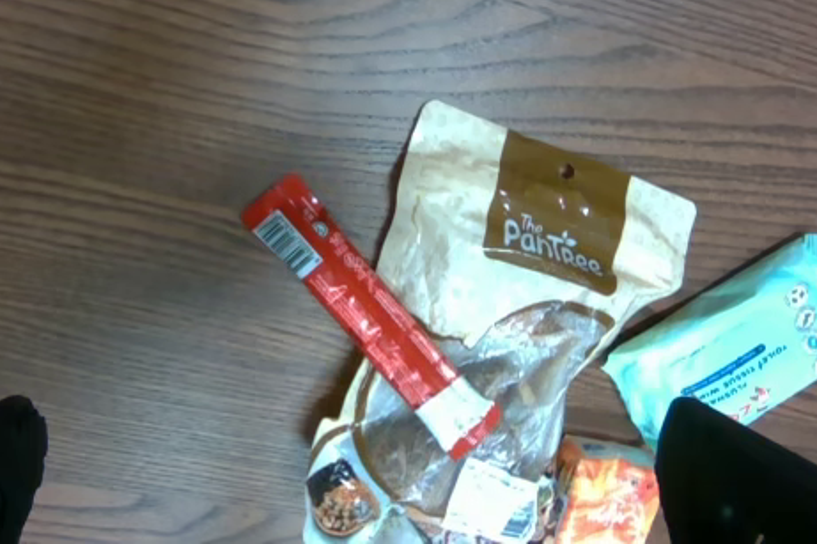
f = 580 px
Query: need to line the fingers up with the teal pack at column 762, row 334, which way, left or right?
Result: right
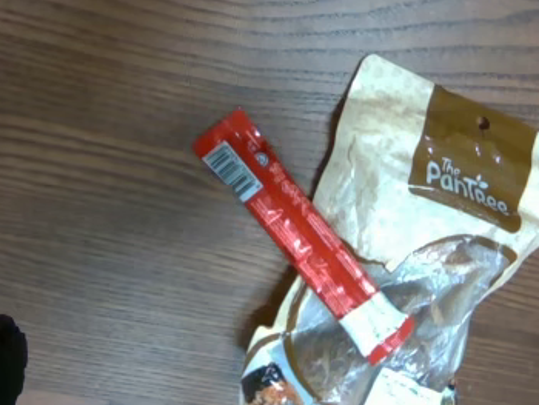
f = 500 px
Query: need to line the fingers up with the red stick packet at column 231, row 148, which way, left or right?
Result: left
